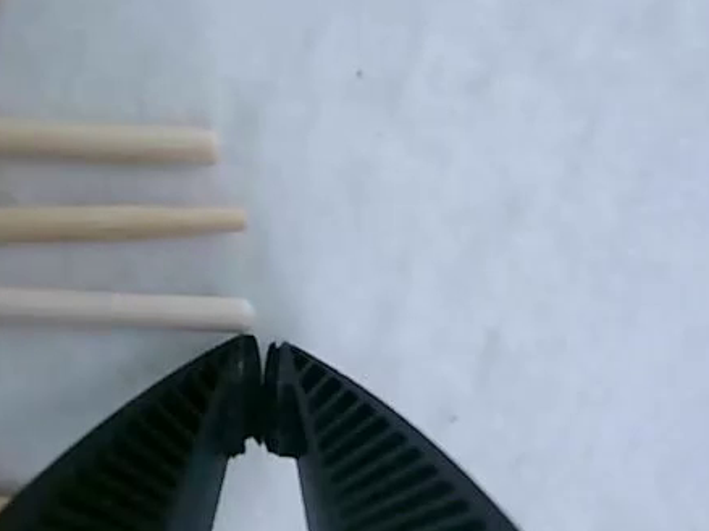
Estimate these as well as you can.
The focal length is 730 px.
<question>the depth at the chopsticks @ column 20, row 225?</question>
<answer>0.114 m</answer>
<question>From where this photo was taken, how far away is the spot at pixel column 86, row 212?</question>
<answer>0.116 m</answer>
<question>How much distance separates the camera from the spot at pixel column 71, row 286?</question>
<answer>0.120 m</answer>
